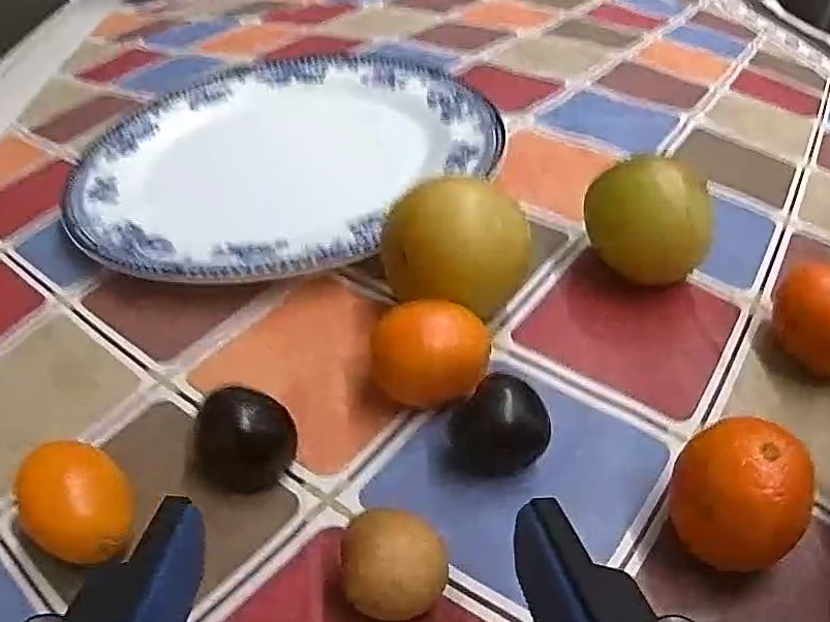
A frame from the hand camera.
the brown round fruit located at (392, 552)_width:
2.4 centimeters
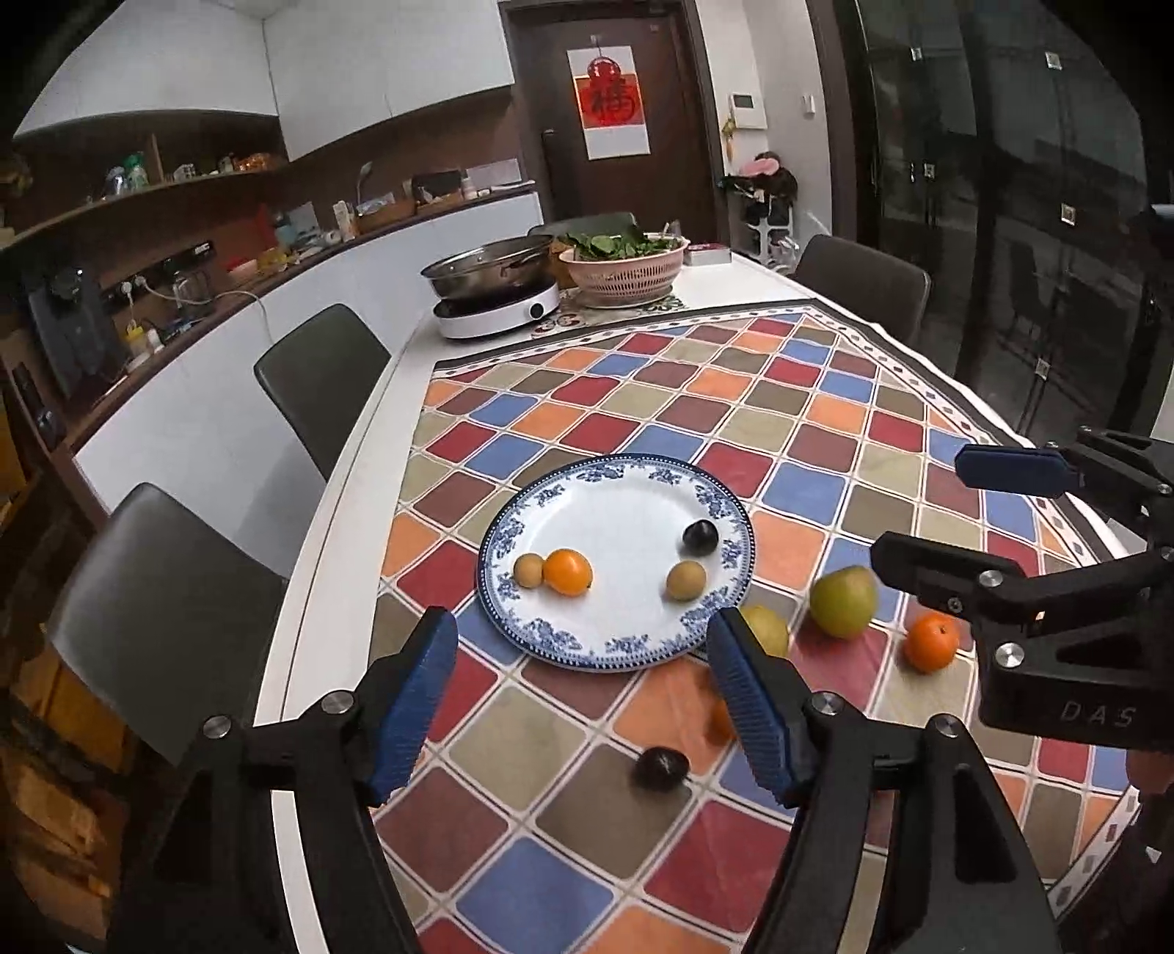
the orange located at (564, 571)_width:
3.7 centimeters
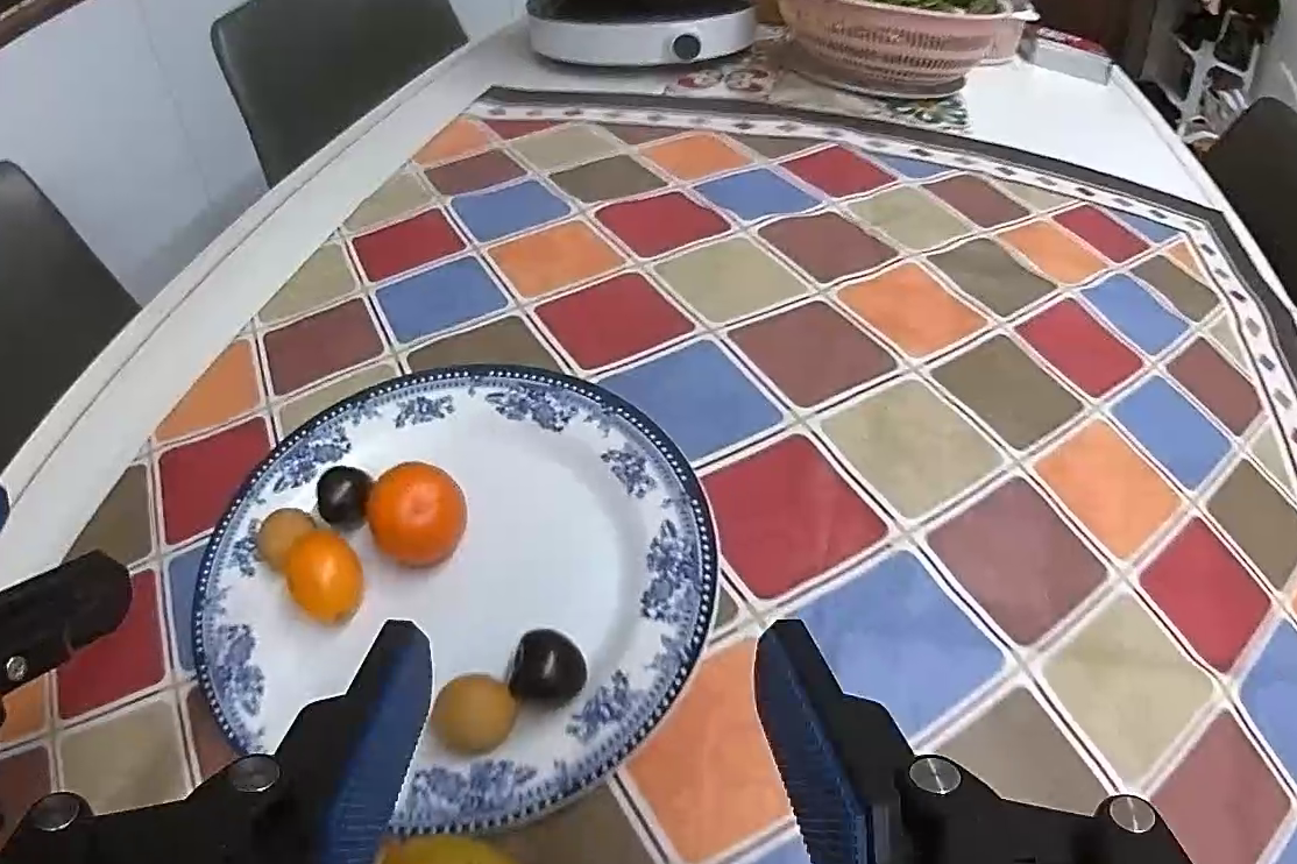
the larger orange located at (417, 505)_width:
4.0 centimeters
